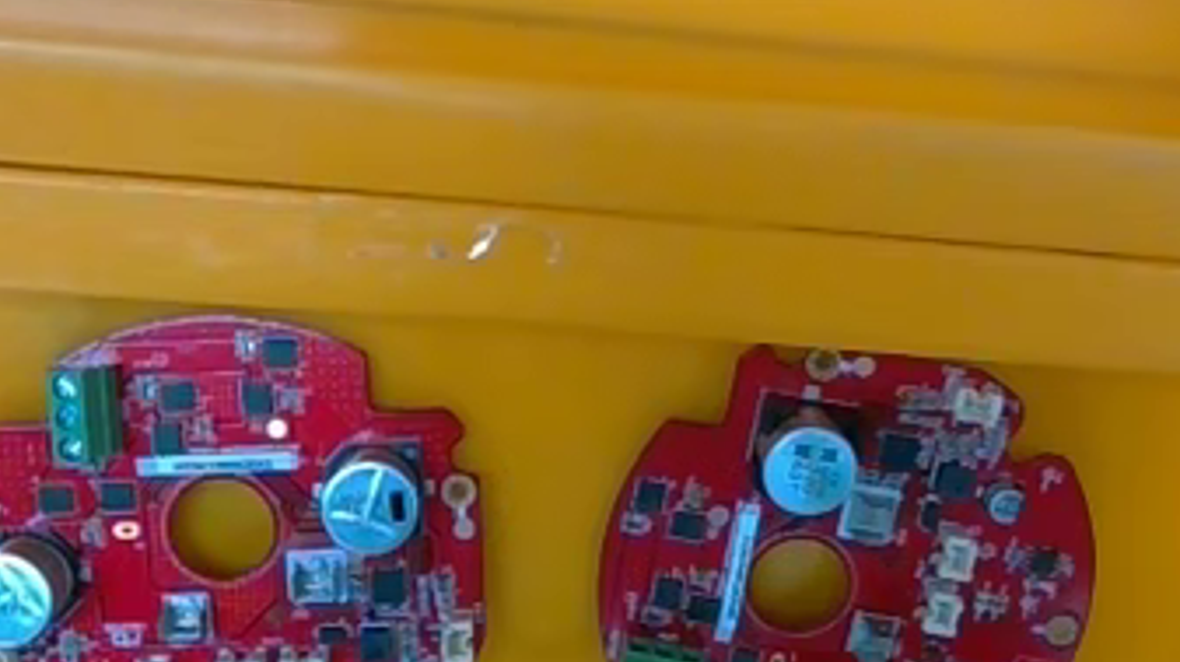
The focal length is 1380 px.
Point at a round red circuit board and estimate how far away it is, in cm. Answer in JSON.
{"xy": [957, 593], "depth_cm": 25.3}
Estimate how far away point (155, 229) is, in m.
0.169
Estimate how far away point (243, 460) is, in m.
0.242
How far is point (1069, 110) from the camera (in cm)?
22.7
